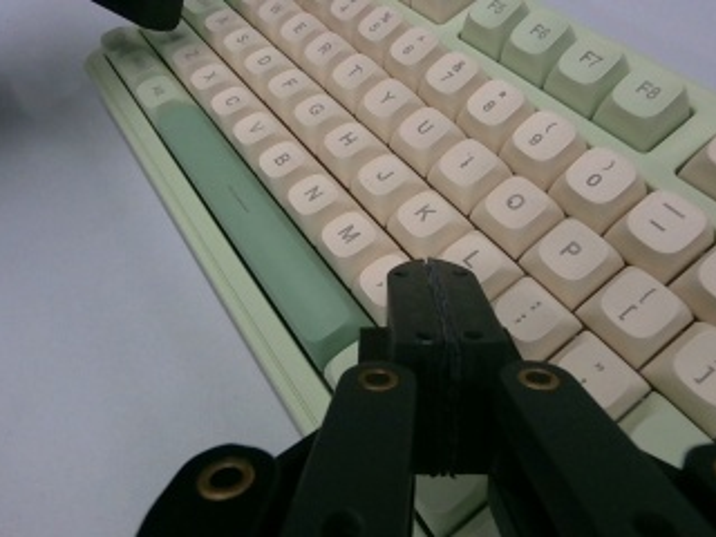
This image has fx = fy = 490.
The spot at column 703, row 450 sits 5.4 centimeters from the camera.
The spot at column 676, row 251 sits 10.4 centimeters from the camera.
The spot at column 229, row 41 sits 19.0 centimeters from the camera.
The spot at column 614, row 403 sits 9.5 centimeters from the camera.
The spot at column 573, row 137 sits 12.4 centimeters from the camera.
